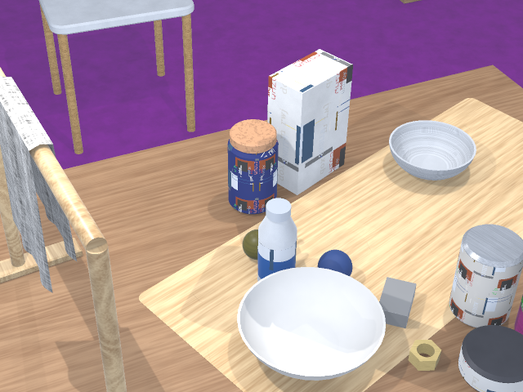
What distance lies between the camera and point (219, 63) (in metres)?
3.29

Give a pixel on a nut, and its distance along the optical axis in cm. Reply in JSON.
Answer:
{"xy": [422, 360], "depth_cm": 99.7}

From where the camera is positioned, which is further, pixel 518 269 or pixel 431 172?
pixel 431 172

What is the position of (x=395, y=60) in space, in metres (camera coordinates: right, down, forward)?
(0.510, -0.514, 3.325)

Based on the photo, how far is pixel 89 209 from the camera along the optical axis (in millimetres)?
1225

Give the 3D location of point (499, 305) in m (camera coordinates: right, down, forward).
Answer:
(0.281, 0.130, 1.032)

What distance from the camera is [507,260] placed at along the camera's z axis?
993 mm

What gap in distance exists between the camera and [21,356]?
101.6 centimetres

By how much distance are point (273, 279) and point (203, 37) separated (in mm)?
2504

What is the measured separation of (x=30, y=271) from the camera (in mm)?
1121

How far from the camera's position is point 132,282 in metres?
1.11

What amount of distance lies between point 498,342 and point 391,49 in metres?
2.52

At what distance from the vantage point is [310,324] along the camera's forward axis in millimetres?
1056

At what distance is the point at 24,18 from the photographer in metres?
3.55

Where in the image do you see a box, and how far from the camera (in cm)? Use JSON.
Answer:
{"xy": [310, 118], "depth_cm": 118.8}

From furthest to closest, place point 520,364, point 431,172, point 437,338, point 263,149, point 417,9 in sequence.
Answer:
point 417,9
point 431,172
point 263,149
point 437,338
point 520,364

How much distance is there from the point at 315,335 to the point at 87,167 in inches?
18.29

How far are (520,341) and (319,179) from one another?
400 mm

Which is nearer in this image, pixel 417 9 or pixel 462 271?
pixel 462 271
